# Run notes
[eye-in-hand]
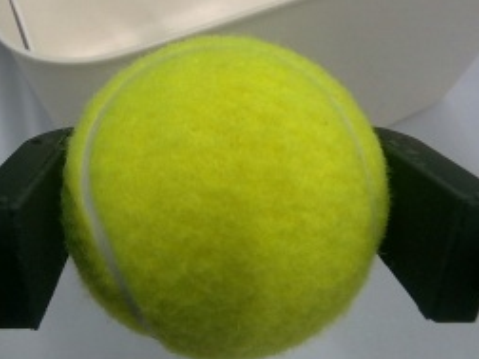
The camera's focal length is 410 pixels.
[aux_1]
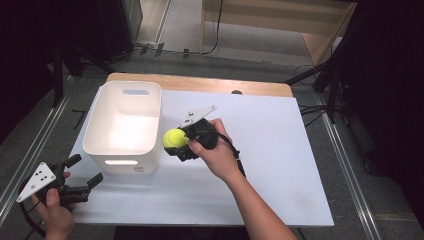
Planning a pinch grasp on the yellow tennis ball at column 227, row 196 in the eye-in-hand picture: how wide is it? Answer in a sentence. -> The width of the yellow tennis ball at column 227, row 196 in the eye-in-hand picture is 6.7 centimetres.
